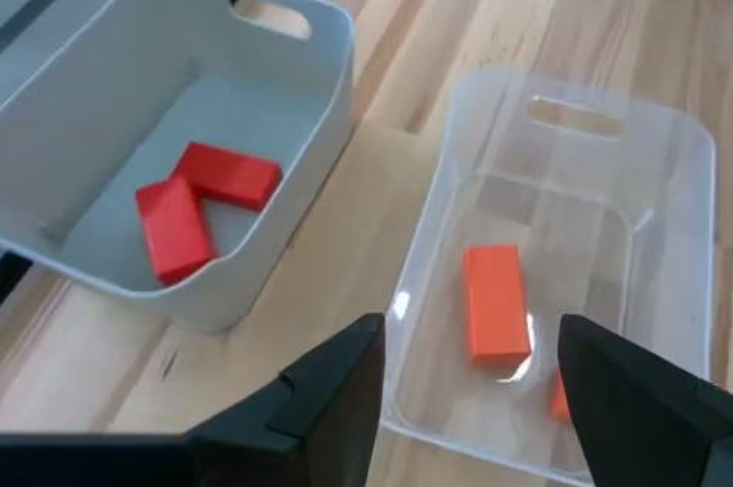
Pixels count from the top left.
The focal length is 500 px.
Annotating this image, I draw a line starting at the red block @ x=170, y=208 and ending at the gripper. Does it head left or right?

right

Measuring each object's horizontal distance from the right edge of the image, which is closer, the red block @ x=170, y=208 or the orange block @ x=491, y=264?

the orange block

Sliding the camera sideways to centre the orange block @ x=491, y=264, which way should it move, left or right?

right

